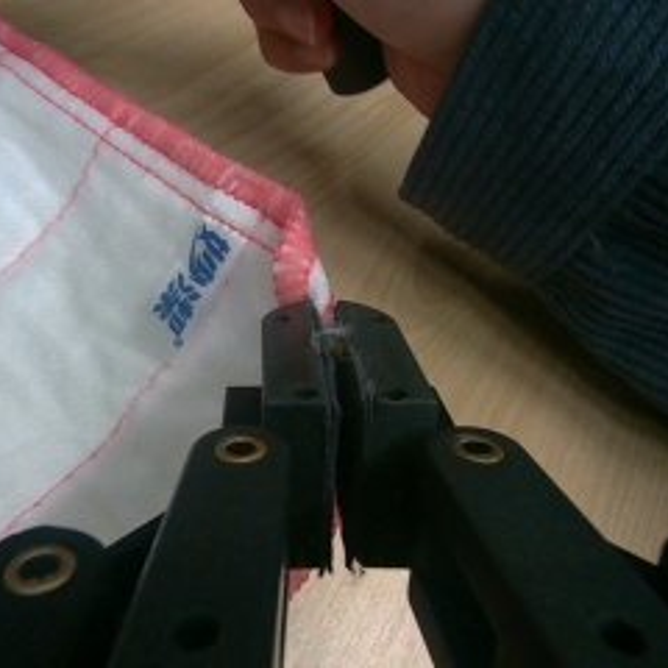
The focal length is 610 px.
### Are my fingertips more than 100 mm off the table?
no

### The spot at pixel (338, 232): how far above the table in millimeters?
about 0 mm

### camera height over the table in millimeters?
about 137 mm

